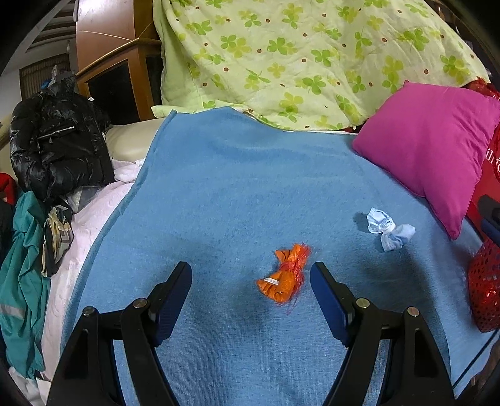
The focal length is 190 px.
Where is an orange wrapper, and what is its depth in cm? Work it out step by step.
Pixel: (286, 275)
Endpoints: (269, 298), (303, 244)
Apparent size = √((303 - 269)² + (298 - 244)²) = 64 px
Physical size ≈ 7.3 cm
Distance = focal length · physical size / apparent size = 190 · 7.3 / 64 = 21.7 cm
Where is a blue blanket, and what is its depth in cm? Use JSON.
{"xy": [234, 194], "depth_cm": 33.6}
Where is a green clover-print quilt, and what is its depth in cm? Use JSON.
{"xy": [297, 52], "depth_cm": 59.1}
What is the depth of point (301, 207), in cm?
30.2
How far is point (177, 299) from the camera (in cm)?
8.6
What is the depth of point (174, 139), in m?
0.455
